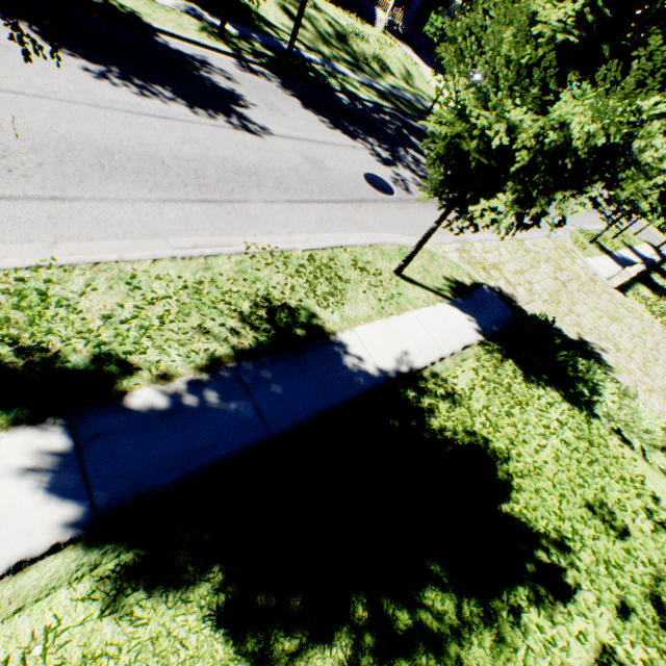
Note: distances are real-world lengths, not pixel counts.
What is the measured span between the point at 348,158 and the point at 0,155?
8.22m

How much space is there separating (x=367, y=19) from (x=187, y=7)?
2351cm

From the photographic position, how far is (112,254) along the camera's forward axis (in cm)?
454

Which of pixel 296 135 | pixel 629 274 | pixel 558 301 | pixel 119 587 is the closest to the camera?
pixel 119 587

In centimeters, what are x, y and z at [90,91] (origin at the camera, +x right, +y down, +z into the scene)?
(-482, -480, 660)

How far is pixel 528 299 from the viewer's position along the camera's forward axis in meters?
10.2

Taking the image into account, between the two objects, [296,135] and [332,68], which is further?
[332,68]

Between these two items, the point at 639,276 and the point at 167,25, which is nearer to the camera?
the point at 167,25

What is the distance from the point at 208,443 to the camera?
3688 millimetres

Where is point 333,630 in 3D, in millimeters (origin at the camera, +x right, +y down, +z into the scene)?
(5, 2783, 3119)

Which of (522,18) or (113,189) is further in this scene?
(113,189)

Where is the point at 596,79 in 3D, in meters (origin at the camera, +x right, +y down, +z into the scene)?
(3.05, -2.93, 3.85)

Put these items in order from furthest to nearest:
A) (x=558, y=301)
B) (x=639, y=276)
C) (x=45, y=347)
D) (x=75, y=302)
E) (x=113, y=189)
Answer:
(x=639, y=276) > (x=558, y=301) > (x=113, y=189) > (x=75, y=302) > (x=45, y=347)

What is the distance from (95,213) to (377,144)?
10580mm

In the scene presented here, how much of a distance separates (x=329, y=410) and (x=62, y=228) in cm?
444

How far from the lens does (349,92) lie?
1461 centimetres

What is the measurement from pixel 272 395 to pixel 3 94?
677cm

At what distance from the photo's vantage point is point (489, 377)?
21.8 ft

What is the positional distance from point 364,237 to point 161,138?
472 cm

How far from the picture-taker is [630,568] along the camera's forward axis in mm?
4855

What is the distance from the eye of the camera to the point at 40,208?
459 centimetres

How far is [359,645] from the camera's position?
3086mm

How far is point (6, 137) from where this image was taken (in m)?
5.02
